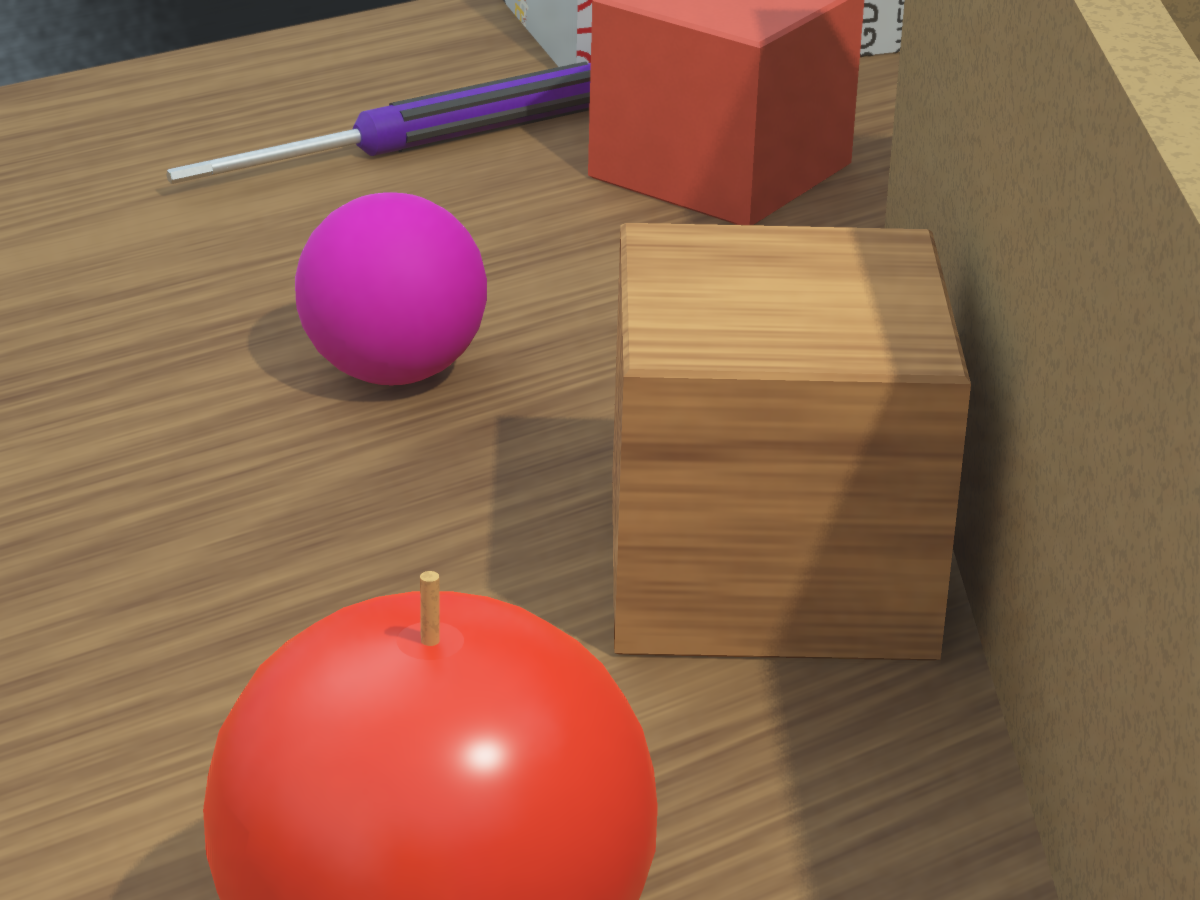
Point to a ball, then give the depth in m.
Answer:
[391, 288], 0.500 m

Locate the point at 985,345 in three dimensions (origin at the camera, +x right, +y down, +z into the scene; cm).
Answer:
(6.5, -1.8, 44.7)

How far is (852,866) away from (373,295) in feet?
0.52

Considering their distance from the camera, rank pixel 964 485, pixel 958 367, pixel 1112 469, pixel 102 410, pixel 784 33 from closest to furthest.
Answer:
pixel 1112 469, pixel 958 367, pixel 964 485, pixel 102 410, pixel 784 33

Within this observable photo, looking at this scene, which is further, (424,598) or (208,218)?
(208,218)

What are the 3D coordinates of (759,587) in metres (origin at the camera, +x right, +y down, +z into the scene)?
(0.027, 0.023, 0.438)

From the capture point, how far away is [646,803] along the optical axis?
0.35 meters

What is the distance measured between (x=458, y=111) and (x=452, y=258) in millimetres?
123

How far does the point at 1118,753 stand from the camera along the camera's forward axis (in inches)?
14.11

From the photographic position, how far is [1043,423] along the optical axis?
403 mm

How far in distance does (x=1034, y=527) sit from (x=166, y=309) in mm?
215

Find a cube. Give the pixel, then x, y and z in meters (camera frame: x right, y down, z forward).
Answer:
(784, 442), at (0.030, -0.001, 0.424)

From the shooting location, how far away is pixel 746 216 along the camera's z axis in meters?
0.59

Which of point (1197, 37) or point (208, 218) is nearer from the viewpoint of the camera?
point (1197, 37)

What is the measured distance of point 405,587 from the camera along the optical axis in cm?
46.2

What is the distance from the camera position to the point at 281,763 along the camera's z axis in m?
0.34

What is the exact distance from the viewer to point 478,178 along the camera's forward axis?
1.999ft

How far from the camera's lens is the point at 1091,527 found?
373mm
